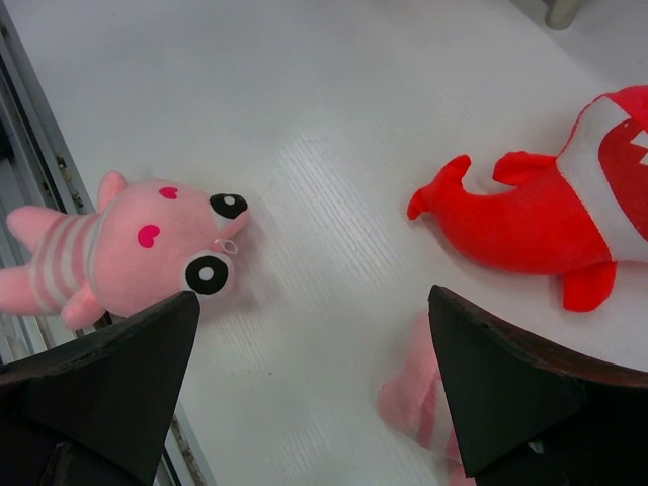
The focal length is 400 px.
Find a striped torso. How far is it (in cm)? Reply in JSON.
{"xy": [57, 267], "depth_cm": 30.7}
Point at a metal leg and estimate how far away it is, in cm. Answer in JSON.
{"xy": [554, 20], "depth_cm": 36.0}
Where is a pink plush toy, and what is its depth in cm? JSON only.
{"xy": [156, 238], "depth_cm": 27.6}
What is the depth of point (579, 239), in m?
0.260
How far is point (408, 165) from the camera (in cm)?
35.3
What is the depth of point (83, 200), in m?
0.391
